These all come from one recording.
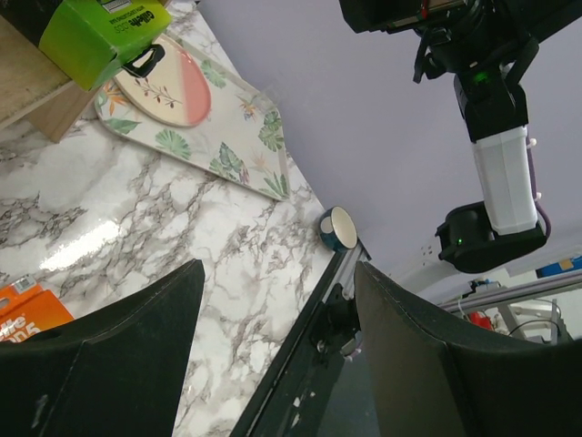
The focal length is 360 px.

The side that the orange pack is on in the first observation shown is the left.
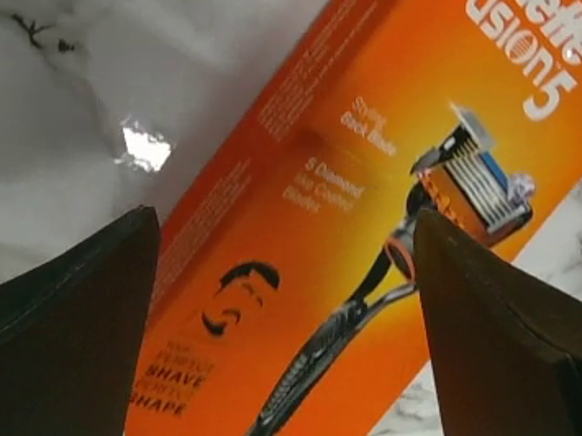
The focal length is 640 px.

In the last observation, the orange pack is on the right.
